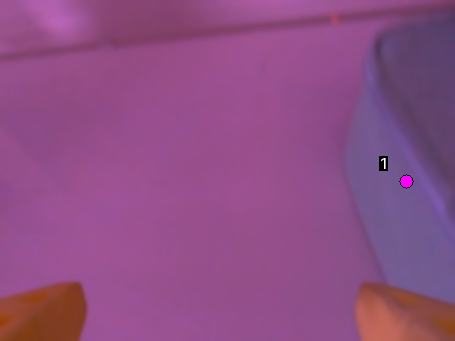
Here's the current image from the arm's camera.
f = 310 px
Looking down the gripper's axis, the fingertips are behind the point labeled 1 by 0.063 metres.
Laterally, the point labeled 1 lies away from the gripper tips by 0.088 metres right.
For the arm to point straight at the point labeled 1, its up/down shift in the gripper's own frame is 0.010 metres up.
